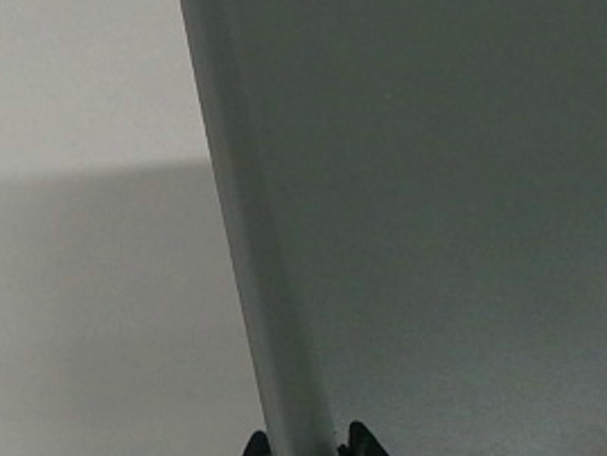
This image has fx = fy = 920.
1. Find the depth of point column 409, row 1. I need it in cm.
14.5 centimeters
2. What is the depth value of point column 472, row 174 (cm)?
12.8 centimeters
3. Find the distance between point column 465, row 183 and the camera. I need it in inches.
5.0 inches
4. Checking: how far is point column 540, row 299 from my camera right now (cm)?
11.8 centimeters
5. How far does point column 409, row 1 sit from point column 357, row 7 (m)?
0.008 meters
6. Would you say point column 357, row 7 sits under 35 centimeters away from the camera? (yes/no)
Yes
